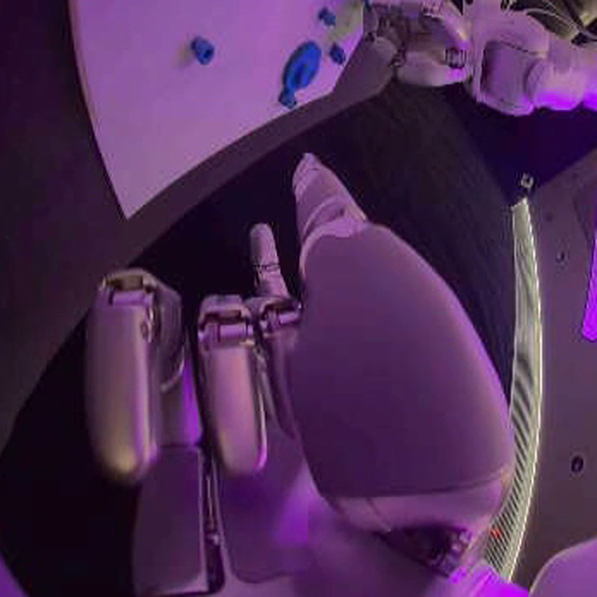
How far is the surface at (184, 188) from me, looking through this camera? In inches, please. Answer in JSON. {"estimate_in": 10.9}
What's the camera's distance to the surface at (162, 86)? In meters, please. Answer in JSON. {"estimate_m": 0.125}
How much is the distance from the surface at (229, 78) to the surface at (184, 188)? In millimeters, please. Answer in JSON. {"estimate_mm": 140}
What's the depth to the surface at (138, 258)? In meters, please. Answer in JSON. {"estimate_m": 0.273}
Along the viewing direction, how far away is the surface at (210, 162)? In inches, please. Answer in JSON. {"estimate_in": 11.2}
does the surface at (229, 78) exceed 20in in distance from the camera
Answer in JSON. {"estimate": false}
